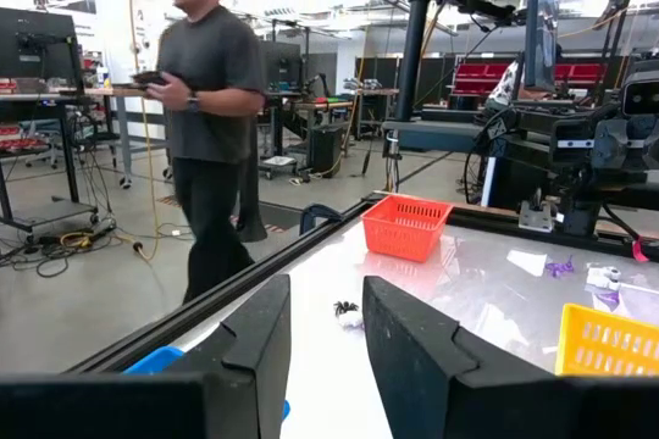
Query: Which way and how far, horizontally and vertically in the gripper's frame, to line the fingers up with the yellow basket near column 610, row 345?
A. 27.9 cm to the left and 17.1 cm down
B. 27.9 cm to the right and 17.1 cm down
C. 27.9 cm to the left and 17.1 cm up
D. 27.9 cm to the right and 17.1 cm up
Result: B
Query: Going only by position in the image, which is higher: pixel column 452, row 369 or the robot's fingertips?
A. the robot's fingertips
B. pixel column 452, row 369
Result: A
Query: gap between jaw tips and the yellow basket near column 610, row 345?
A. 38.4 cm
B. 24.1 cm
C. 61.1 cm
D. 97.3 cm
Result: A
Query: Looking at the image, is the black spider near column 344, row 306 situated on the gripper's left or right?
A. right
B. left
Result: A
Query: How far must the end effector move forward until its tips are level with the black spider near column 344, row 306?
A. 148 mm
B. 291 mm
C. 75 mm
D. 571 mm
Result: B
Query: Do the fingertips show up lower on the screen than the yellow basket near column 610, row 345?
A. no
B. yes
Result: A
